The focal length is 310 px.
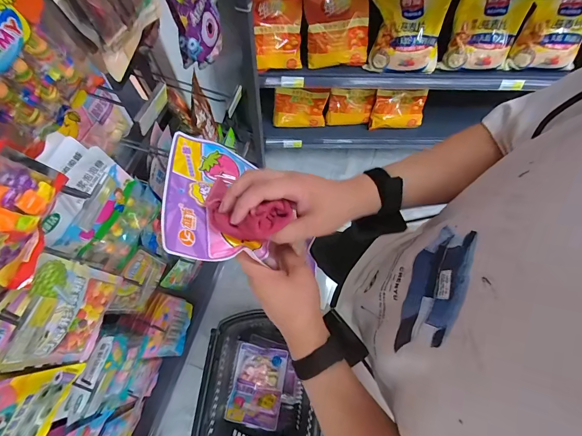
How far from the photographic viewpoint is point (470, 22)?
1059mm

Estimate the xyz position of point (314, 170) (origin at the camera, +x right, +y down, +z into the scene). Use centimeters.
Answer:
(11.6, -23.2, 153.8)

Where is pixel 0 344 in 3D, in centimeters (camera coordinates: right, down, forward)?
(-40.1, 17.5, 42.9)

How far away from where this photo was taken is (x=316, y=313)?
0.37 meters

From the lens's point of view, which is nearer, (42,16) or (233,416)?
(42,16)

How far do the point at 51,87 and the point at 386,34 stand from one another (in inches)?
40.27

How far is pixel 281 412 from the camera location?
1.18m

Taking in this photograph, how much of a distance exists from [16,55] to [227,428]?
48.63 inches

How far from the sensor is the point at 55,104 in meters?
0.43

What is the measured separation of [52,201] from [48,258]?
0.379 feet

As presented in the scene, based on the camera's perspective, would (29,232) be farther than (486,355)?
Yes

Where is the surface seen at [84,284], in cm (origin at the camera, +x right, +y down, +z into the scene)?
(-36.3, 11.6, 54.8)

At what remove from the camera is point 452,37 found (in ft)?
3.60

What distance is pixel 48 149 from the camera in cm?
48.8

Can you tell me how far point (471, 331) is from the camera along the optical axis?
0.734 ft

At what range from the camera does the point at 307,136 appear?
4.745ft

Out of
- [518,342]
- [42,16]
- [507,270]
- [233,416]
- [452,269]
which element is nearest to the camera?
[518,342]

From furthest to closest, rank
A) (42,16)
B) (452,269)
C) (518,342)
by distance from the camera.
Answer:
1. (42,16)
2. (452,269)
3. (518,342)

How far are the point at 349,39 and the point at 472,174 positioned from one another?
90.0cm

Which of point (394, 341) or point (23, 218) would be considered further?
point (23, 218)

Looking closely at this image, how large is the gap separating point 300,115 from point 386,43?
44.8 centimetres

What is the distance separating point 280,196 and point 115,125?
558 mm

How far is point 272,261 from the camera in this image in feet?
1.33
